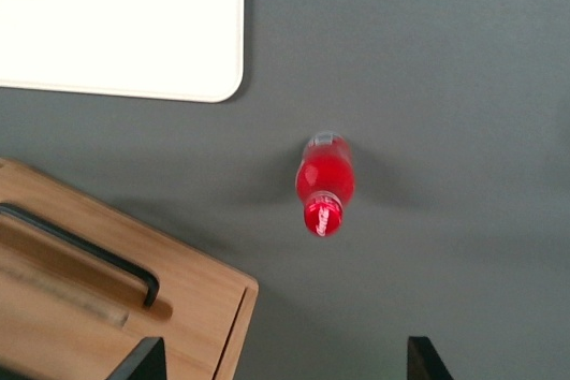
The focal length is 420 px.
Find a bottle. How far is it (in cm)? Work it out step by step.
Location: (325, 178)
Opposite edges: (296, 184), (354, 184)
Size in pixels = 354 - 296 = 58 px
Actual size: about 4.8 cm
Depth = focal length * actual size / size in pixels = 420 * 4.8 / 58 = 34.8 cm
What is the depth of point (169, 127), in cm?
45.1
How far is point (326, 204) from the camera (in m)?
0.291
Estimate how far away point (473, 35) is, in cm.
40.5
